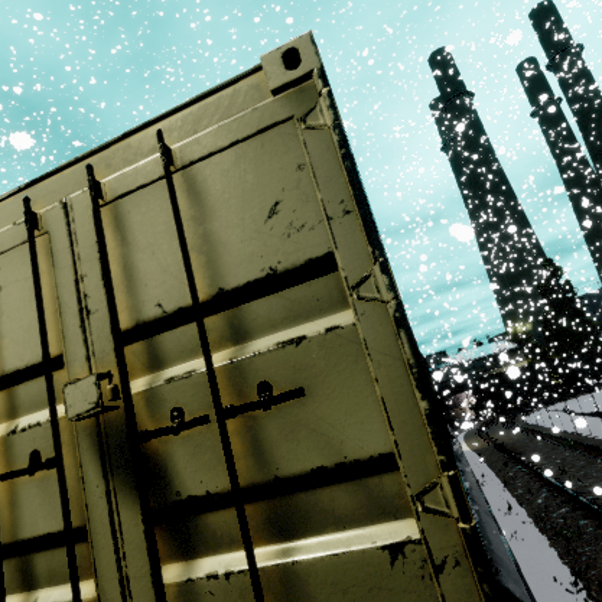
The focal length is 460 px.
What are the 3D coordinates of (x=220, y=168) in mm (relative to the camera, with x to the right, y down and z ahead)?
(-334, -540, 1899)

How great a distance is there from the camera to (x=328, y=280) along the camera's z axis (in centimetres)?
170

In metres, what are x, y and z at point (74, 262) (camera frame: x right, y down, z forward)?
(-1.01, -0.17, 2.01)

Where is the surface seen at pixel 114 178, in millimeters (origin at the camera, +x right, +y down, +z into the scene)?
(-829, -543, 2034)

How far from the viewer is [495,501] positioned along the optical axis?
11.7m

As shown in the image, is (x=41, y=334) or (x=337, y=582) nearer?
(x=337, y=582)

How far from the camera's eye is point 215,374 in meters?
1.72

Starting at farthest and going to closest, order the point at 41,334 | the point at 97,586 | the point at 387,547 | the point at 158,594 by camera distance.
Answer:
1. the point at 41,334
2. the point at 97,586
3. the point at 158,594
4. the point at 387,547

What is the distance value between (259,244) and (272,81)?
642mm

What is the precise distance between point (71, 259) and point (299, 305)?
108 centimetres

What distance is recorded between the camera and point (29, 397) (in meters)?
1.98

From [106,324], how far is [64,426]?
18.3 inches

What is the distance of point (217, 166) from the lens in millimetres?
1904

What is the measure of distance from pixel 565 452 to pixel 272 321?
59.5ft

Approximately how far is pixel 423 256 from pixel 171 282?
9.90 meters

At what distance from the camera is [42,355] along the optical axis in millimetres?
1890

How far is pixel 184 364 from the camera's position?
70.6 inches

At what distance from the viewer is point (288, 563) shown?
4.92 feet

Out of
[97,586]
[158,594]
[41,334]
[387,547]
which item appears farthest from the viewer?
[41,334]

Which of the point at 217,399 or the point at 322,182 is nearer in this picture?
the point at 217,399

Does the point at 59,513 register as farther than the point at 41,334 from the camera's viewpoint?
No

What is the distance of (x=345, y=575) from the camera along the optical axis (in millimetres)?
1446

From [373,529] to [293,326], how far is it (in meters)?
0.73
